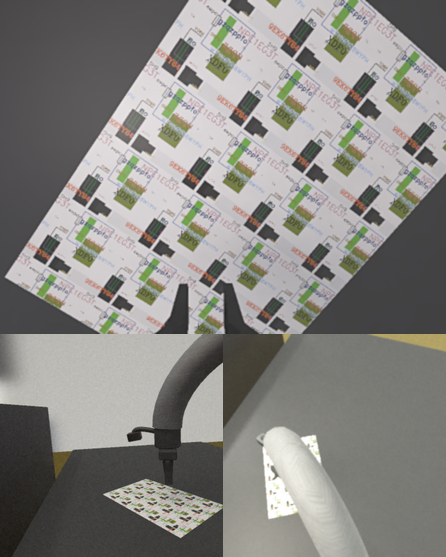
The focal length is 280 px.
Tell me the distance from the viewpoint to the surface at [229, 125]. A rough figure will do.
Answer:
around 185 mm
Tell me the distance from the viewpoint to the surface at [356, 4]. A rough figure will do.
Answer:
around 179 mm
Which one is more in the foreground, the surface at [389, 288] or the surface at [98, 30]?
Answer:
the surface at [98, 30]
